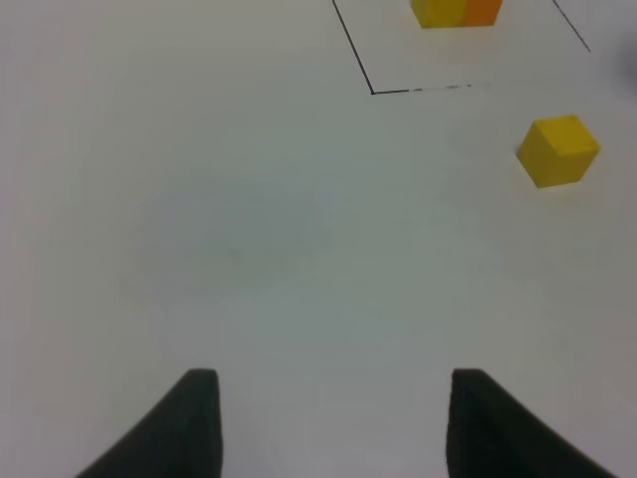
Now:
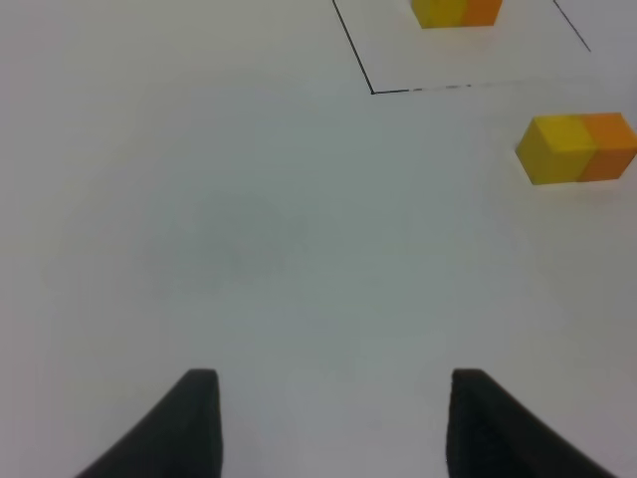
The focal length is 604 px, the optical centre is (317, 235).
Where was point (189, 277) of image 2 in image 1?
[188, 277]
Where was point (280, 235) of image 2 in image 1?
[279, 235]
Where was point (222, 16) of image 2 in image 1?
[222, 15]
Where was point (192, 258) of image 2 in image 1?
[191, 258]
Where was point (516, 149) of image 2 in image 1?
[516, 152]
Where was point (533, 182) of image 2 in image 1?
[538, 185]
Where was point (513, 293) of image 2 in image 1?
[513, 294]
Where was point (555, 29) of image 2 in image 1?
[555, 30]
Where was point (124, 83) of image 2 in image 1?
[124, 82]
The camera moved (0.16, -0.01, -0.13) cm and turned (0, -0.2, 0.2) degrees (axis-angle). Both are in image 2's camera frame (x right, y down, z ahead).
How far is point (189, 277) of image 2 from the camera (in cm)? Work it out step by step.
Match in image 1: (188, 277)
Lens distortion: small
Corrected for the turn = (188, 277) rotated by (0, 0.2, -0.2) degrees = (190, 277)
Shift in x = 190 - 189 = 1 px, too small to triangulate
Estimated depth ~ 41.6 cm
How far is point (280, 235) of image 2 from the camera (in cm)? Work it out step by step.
Match in image 1: (279, 235)
Lens distortion: small
Corrected for the turn = (279, 235) rotated by (0, 0.2, -0.2) degrees = (281, 235)
Shift in x = 281 - 280 = 1 px, too small to triangulate
Estimated depth ~ 44.1 cm
